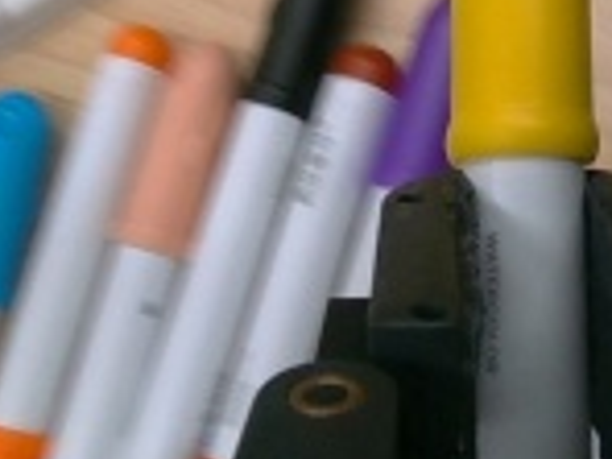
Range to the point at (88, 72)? 22.3 centimetres
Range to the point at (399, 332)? 7.5 centimetres
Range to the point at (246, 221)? 19.0 centimetres
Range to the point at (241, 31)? 21.4 centimetres
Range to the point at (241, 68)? 21.2 centimetres
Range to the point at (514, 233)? 9.4 centimetres
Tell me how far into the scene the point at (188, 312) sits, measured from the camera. 18.9 centimetres
